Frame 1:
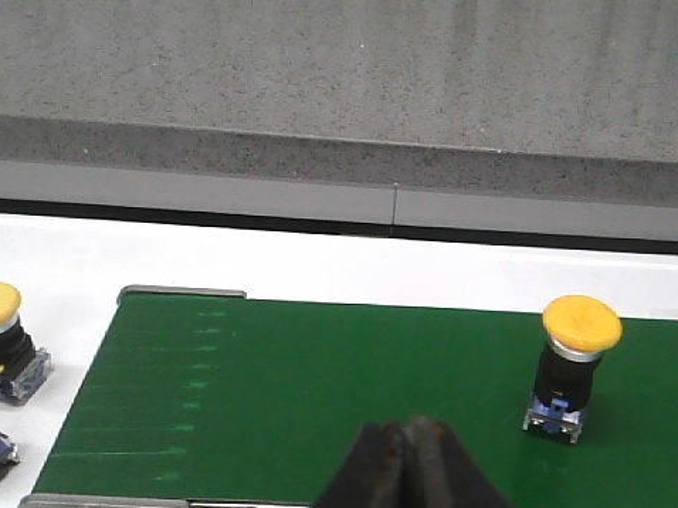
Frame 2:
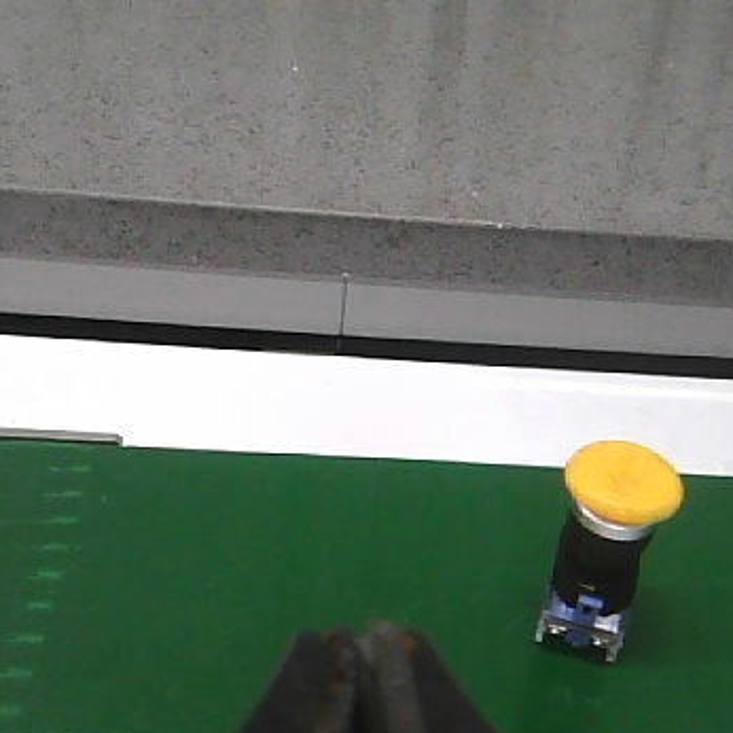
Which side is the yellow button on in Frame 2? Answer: right
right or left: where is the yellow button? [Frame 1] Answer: right
